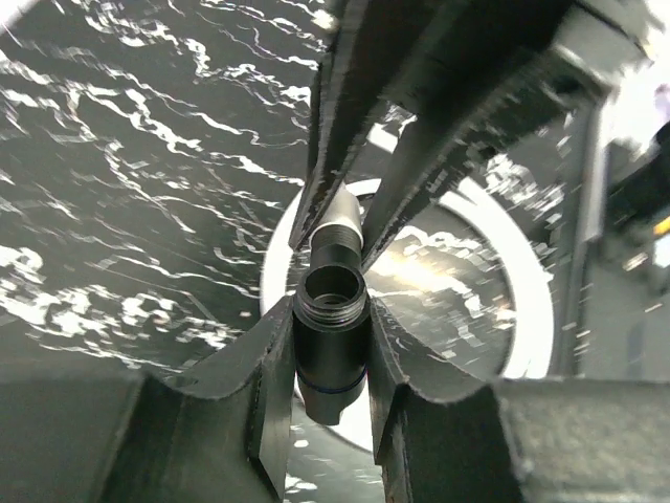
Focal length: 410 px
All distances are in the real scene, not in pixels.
- Measure the straight-line distance from point (338, 279) to point (594, 71). Round it.
- roughly 9 cm
- distance from camera to point (594, 71)? Round it.
- roughly 10 cm
- What's the camera's distance to point (217, 388)? Round it.
- roughly 7 cm
- If I drew a straight line from point (370, 171) to point (217, 388), how long would it be? Round it.
- roughly 43 cm
- Checking: how far is point (40, 245) from my camera right now? Round it.
- roughly 39 cm
- How far is point (370, 171) from where the picture was taken? Round it.
- roughly 48 cm
